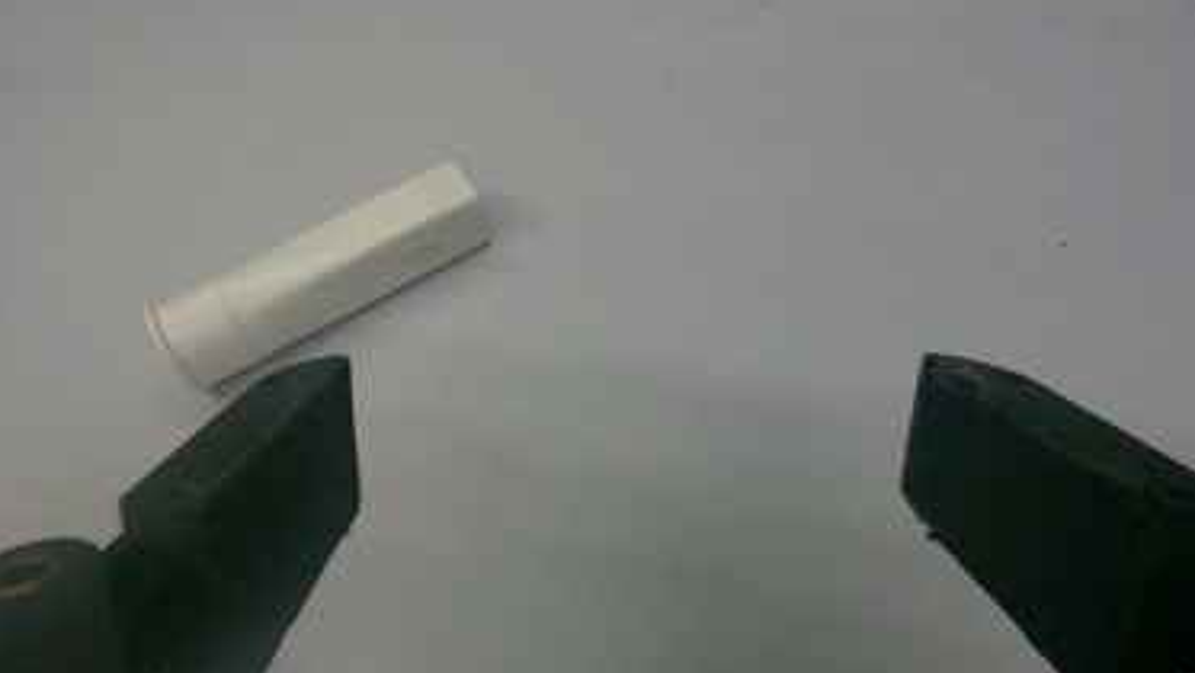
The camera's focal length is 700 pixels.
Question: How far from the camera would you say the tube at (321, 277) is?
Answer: 18 cm or so.

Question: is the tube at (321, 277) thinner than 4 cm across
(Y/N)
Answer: Y

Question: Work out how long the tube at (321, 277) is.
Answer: 9 cm, roughly.

